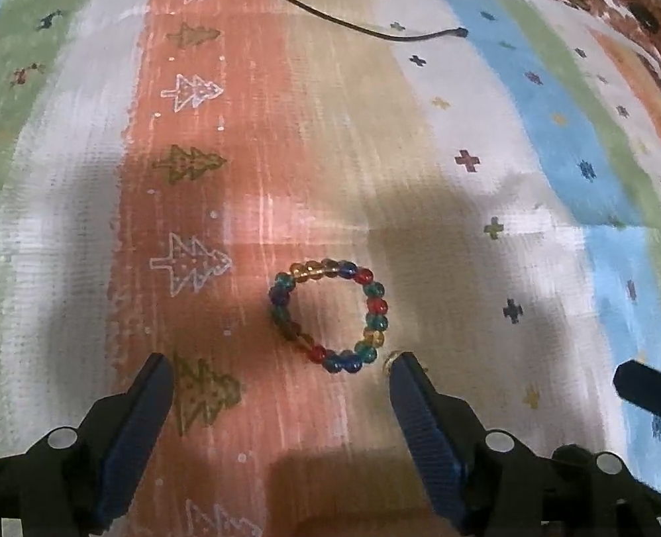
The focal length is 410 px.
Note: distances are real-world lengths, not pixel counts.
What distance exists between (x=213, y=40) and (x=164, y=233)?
175 millimetres

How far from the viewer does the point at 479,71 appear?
33.6 centimetres

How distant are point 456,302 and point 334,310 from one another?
0.08m

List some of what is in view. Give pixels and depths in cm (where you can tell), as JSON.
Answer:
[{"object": "black cable", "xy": [338, 21]}, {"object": "multicoloured bead bracelet", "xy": [328, 315]}, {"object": "striped patterned cloth", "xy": [9, 195], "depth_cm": 18.4}]

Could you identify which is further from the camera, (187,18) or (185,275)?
(187,18)

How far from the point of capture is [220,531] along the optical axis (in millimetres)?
149

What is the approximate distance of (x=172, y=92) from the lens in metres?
0.24

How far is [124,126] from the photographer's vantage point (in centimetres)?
22.3

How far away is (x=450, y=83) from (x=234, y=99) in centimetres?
18.6

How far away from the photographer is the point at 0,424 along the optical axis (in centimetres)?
14.0

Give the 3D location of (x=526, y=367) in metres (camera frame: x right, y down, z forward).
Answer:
(0.123, 0.060, 0.227)

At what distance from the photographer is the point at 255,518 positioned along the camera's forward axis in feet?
0.52

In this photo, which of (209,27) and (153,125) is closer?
(153,125)

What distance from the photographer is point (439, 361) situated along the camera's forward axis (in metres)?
0.22

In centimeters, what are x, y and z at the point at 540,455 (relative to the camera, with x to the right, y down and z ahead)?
(13.0, 11.2, 20.6)

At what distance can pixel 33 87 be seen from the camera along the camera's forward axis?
22.0 centimetres

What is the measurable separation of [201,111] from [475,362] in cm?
23.0

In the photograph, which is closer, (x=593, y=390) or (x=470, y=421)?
(x=470, y=421)
